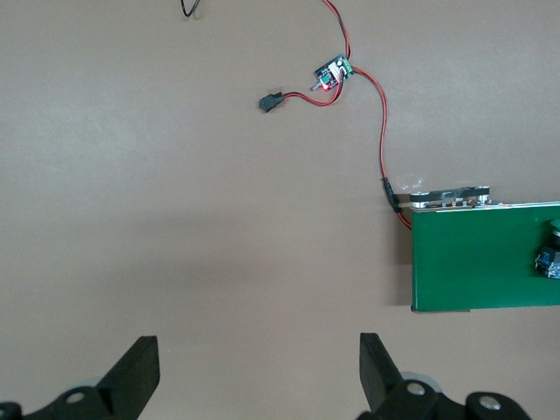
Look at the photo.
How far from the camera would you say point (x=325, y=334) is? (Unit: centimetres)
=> 59.0 centimetres, roughly.
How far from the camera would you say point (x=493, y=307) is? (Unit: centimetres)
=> 48.6 centimetres, roughly.
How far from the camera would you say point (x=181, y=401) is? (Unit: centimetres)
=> 63.1 centimetres, roughly.
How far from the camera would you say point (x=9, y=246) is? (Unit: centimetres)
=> 60.5 centimetres, roughly.
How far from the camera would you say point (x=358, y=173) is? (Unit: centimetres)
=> 54.2 centimetres, roughly.
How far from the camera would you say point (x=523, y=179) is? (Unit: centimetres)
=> 52.6 centimetres, roughly.
